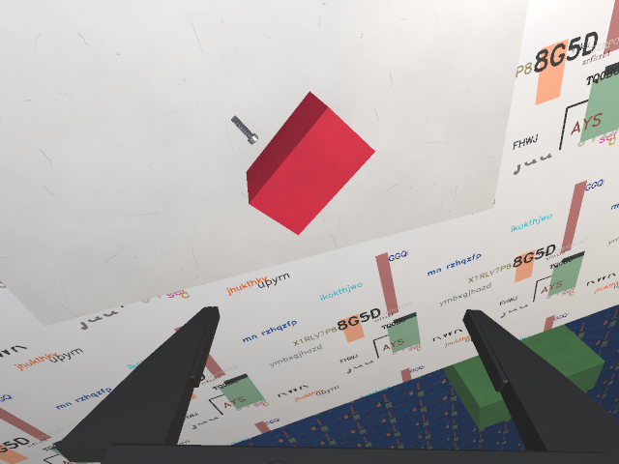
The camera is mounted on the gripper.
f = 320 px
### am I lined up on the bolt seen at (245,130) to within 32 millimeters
No

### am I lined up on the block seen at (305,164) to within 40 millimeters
Yes

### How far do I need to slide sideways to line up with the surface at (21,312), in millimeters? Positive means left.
261

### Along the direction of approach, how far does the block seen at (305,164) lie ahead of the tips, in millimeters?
107

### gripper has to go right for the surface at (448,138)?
Yes

